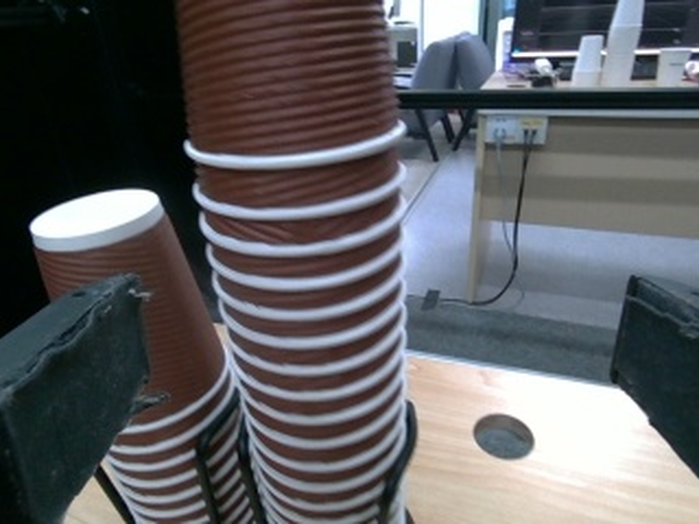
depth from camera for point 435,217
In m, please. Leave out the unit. 2.51
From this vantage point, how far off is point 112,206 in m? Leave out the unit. 0.24
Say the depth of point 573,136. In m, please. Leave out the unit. 1.39
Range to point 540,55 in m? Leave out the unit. 1.63
